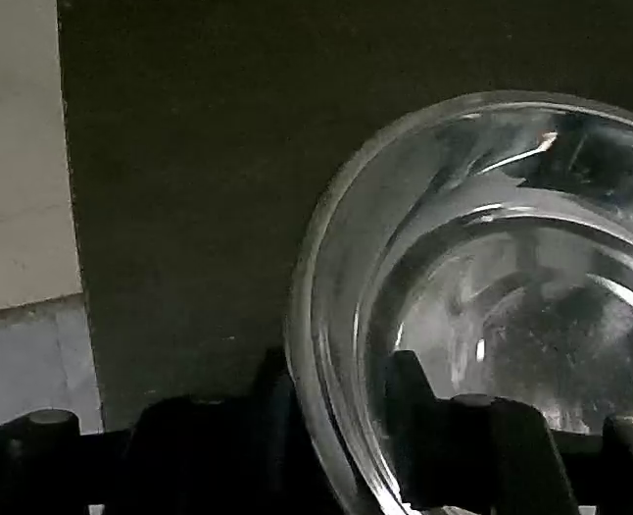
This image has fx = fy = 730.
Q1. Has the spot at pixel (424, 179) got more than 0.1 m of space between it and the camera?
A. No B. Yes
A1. B

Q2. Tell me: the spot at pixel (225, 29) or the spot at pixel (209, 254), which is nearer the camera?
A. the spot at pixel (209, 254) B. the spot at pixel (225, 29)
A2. A

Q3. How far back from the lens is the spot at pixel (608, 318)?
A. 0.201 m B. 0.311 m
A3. A

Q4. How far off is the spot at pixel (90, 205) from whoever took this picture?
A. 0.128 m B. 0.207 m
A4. B

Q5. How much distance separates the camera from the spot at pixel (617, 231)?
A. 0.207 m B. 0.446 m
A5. A

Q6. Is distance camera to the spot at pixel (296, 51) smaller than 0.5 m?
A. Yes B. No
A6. A

